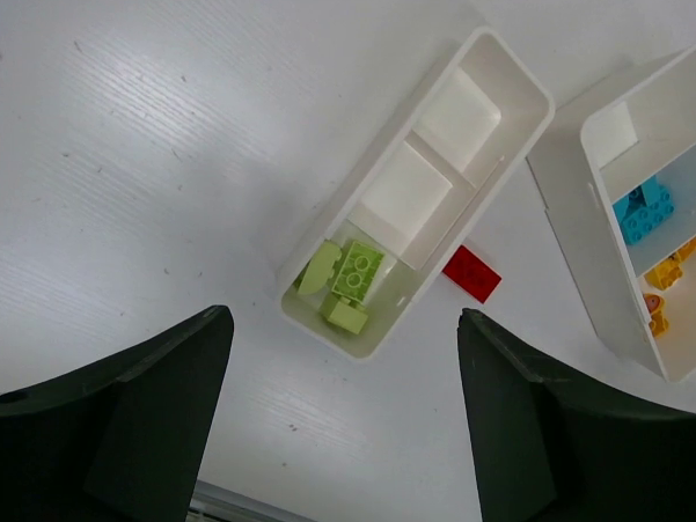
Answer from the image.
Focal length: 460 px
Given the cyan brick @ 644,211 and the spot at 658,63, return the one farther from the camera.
cyan brick @ 644,211
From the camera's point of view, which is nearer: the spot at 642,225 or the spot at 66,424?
spot at 66,424
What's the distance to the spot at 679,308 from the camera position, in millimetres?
504
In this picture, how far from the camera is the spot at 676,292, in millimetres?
514
